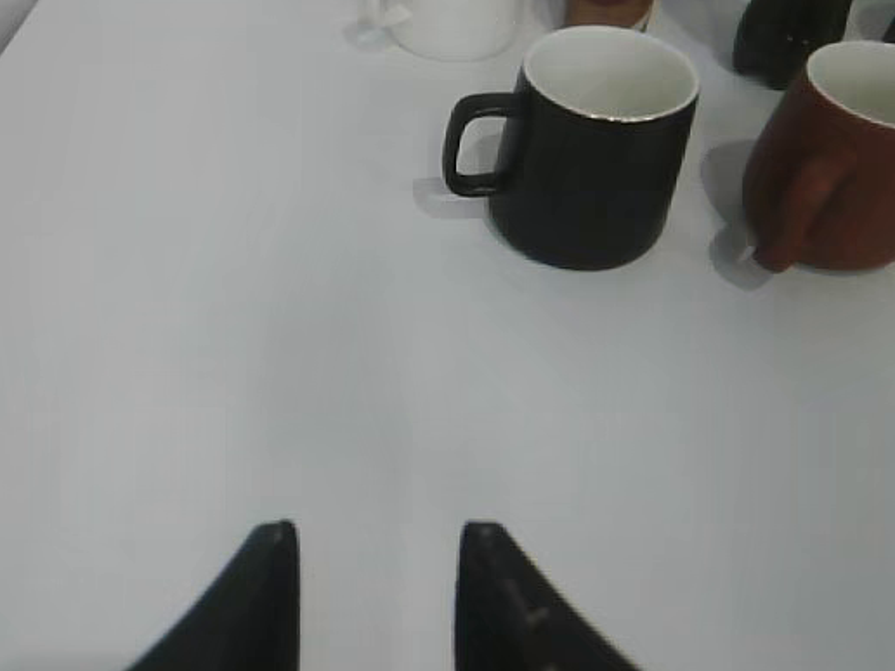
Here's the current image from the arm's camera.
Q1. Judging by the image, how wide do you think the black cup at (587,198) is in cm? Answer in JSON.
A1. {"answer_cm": 10.7}

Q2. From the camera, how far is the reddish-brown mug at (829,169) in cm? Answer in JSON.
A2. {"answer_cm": 38.1}

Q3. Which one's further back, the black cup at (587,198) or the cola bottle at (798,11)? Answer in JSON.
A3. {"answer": "cola bottle"}

